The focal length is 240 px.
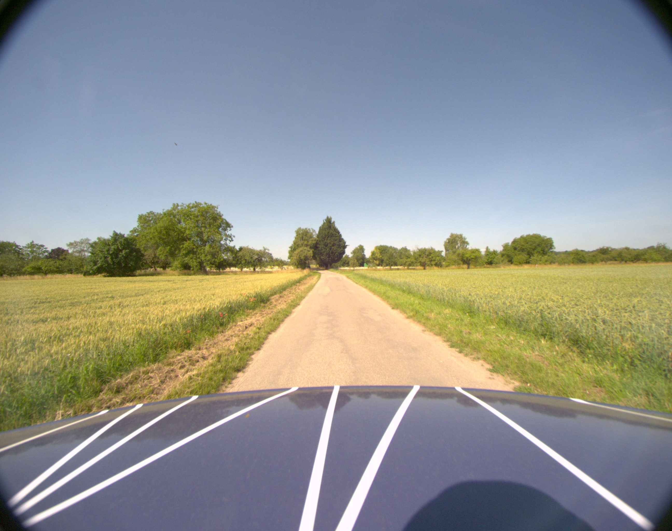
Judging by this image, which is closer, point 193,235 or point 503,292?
point 503,292

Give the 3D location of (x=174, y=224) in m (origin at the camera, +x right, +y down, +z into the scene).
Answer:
(-29.55, -7.87, 42.93)

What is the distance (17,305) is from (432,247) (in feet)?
172

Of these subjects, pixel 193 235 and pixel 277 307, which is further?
pixel 193 235

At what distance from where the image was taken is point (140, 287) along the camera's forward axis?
64.3 feet

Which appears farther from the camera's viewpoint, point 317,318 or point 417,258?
point 417,258

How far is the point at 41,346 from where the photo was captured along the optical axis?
14.1ft

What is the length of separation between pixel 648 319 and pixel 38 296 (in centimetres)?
2612

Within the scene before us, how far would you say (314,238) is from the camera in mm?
77201

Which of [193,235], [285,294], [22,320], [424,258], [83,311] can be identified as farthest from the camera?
[424,258]

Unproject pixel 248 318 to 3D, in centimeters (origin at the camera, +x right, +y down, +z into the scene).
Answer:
(-285, 162, 756)

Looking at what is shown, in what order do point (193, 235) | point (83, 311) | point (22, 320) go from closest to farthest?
1. point (22, 320)
2. point (83, 311)
3. point (193, 235)

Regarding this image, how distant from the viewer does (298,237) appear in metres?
79.8

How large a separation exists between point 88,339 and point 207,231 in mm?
45199

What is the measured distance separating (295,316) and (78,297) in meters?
15.2

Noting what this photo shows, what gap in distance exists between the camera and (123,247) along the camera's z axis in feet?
127

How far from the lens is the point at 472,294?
29.5ft

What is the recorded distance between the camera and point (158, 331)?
5.12 meters

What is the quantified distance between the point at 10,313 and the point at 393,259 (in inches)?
2301

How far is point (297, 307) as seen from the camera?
32.0 ft

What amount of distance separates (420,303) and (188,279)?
27.9 metres

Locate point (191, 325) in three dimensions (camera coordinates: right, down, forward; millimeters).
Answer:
(-3419, 1331, 5518)

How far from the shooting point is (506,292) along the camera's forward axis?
9.35 metres
